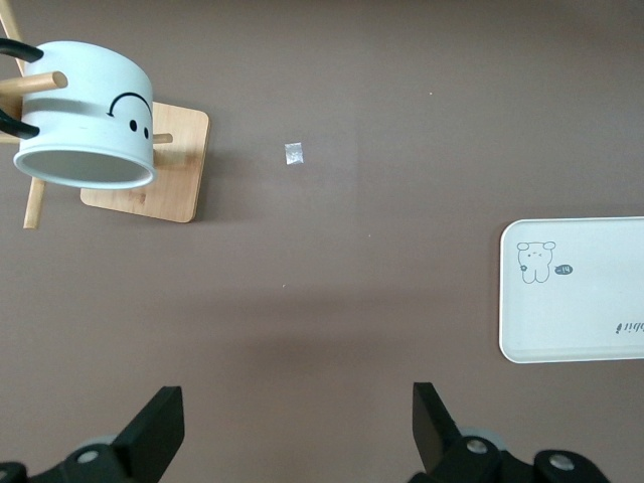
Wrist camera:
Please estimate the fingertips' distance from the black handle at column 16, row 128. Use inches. 10.1 inches
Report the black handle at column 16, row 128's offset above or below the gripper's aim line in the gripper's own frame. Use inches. up: 5.2 inches
